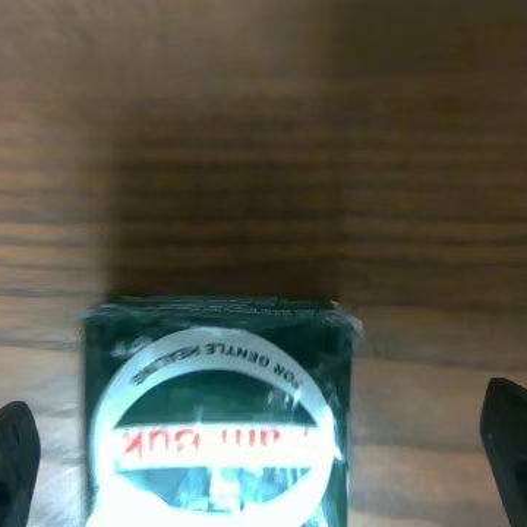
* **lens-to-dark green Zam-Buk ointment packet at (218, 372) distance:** 4 in
